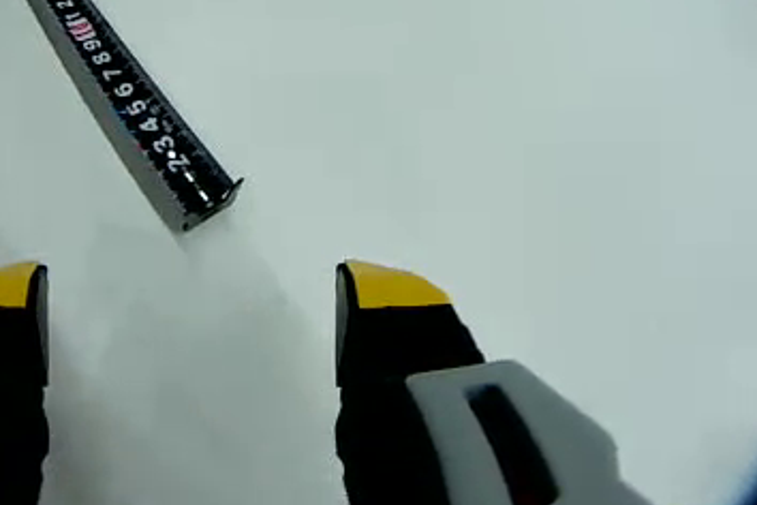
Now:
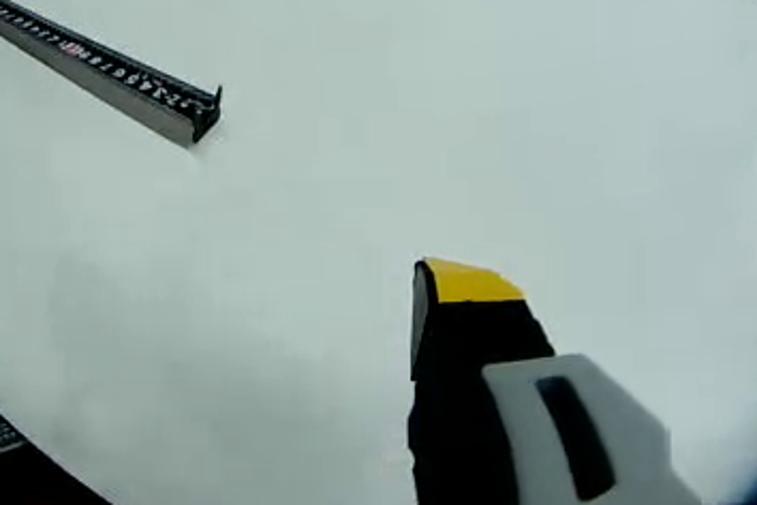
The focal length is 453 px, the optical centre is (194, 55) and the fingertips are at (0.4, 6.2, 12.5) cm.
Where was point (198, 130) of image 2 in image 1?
[191, 221]
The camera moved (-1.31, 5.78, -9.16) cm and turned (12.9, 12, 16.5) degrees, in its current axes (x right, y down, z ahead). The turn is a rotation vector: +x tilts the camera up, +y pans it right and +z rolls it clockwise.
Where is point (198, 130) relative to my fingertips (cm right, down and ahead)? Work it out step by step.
Match in image 1: (191, 221)
Lens distortion: small
Without the rotation = (191, 221) rotated by (-12.9, -12, -16.5) degrees = (160, 359)
Disparity in y = 359 - 130 = 229 px
Pixels from centre = 359 - 55 = 304 px
Depth = (focal length * move down - pixels from centre * move ahead) / disparity = (453 * 5.78 - 304 * (-9.16)) / 229 = (2618.34 - (-2784.64)) / 229 = 5402.98 / 229 = 23.6 cm
Right of the camera = (x - centre x) * depth / focal length = (198 - 194) * 23.6 / 453 = 0.2 cm
Down from the camera = (y - centre y) * depth / focal length = (130 - 55) * 23.6 / 453 = 3.9 cm
Offset = (right, down, depth) - fingertips = (0.2, 3.9, 23.6) - (0.4, 6.2, 12.5) = (-0.2, -2.3, 11.1) cm
Between the fingers? no
